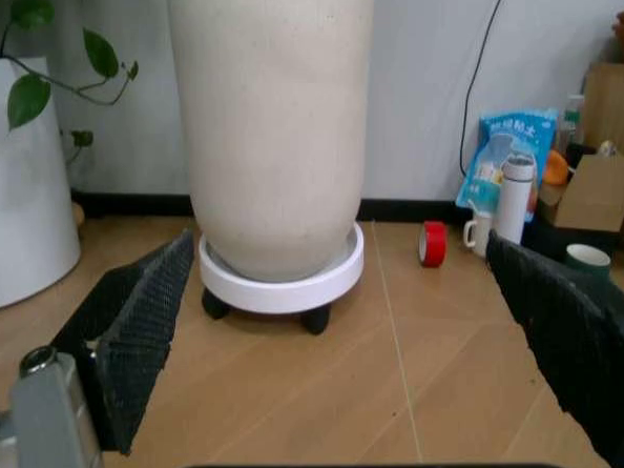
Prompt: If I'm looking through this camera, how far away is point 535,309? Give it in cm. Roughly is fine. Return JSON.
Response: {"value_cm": 10}

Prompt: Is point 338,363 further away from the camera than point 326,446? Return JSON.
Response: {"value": true}

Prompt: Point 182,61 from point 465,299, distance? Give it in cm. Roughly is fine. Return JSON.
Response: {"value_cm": 73}

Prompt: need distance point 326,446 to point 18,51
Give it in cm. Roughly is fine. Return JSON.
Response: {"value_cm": 123}

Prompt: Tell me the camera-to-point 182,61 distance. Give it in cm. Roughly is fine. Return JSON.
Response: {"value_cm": 59}

